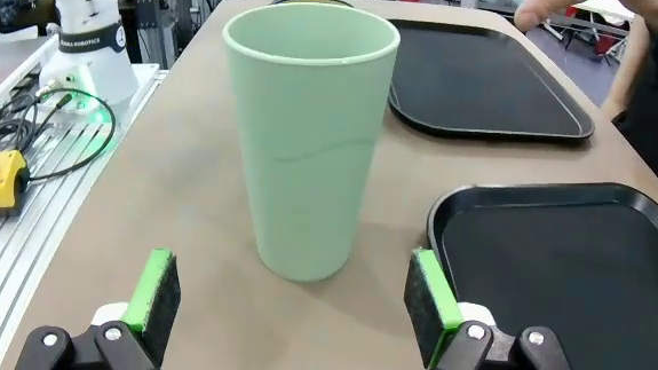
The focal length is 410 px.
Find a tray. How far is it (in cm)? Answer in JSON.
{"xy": [560, 258], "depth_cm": 26.5}
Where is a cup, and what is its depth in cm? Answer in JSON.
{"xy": [310, 65], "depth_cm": 16.5}
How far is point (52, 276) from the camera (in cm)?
25.7
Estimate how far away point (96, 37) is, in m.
0.64
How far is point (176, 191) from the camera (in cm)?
33.9
